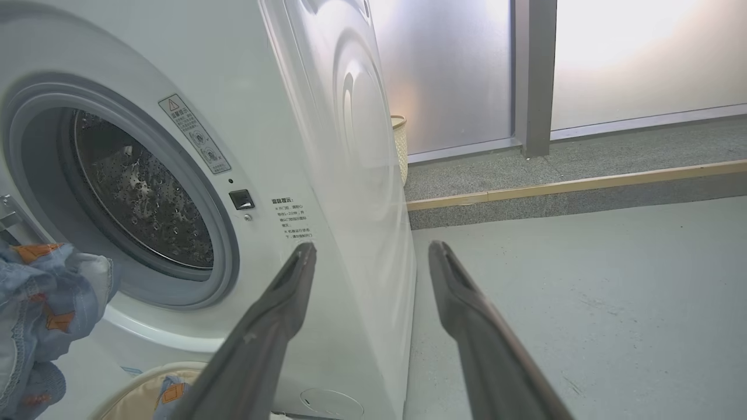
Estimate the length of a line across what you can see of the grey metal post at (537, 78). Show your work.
Real size ≈ 12.3 cm
Opposite edges: (515, 78), (553, 78)
Size in the image = 553 − 515 = 38 px
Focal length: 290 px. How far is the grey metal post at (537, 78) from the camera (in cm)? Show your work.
Depth = focal length × real size ÷ size in the image = 290 × 12.3 ÷ 38 = 93.9 cm
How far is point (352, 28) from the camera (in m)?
0.396
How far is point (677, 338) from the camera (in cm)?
51.0
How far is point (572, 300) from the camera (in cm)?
64.2
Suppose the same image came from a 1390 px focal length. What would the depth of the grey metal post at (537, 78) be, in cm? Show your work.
Depth = focal length × real size ÷ size in the image = 1390 × 12.3 ÷ 38 = 449.9 cm
